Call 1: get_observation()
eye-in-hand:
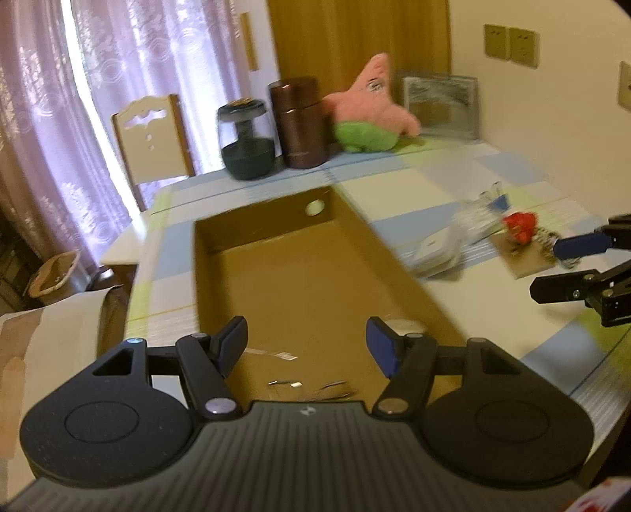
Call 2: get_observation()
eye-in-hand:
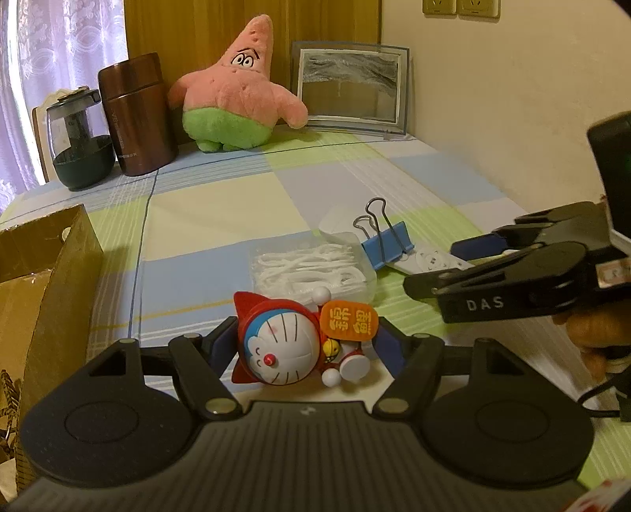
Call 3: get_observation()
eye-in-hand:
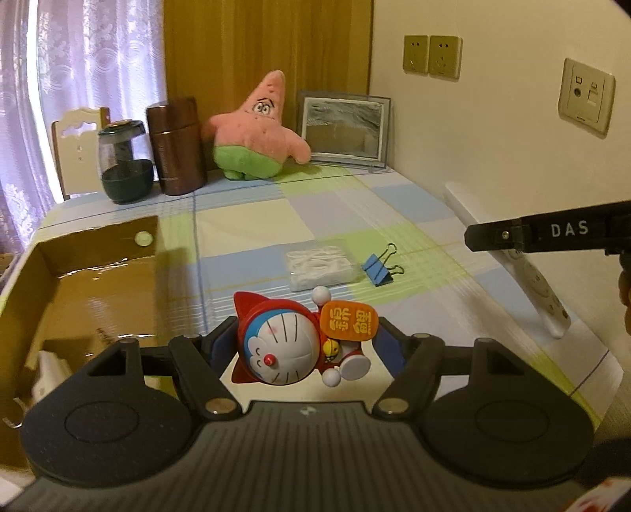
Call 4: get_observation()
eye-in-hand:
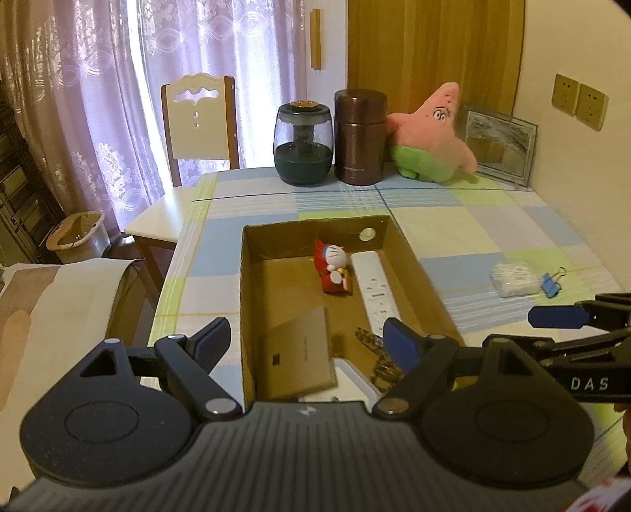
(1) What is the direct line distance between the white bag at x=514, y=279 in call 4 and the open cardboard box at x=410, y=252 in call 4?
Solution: 18.2cm or so.
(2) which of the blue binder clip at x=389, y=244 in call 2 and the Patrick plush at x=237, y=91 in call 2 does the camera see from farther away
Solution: Farther: the Patrick plush
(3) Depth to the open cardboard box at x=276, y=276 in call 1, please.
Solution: About 38.7cm from the camera.
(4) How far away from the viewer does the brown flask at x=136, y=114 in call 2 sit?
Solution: 36.3cm or so.
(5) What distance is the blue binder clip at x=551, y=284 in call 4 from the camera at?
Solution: Somewhere near 35.4cm.
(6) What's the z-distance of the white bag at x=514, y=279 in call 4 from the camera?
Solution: Close to 35.9cm.
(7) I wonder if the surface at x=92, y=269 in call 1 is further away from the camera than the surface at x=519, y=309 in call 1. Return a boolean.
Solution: True
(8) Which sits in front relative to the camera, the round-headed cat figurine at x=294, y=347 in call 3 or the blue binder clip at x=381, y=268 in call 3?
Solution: The round-headed cat figurine is nearer.
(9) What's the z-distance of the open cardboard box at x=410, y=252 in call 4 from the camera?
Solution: Roughly 36.5cm from the viewpoint.
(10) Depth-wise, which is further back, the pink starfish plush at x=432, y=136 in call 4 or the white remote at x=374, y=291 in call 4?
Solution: The pink starfish plush is further away.
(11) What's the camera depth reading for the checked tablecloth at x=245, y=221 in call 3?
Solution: 47.6cm or so.
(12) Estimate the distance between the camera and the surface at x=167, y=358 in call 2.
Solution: The surface at x=167, y=358 in call 2 sits about 8.6cm away.
